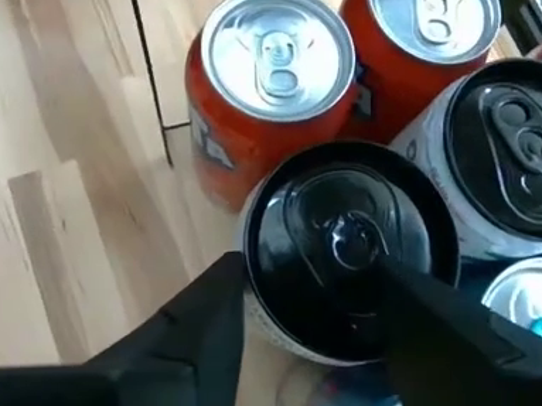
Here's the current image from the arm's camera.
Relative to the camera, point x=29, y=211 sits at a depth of 29 centimeters.
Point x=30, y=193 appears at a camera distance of 30 centimeters.
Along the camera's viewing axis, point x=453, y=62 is 17 centimeters out.
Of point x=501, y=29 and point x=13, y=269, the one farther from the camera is point x=501, y=29.
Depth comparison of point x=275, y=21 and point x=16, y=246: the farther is point x=16, y=246.
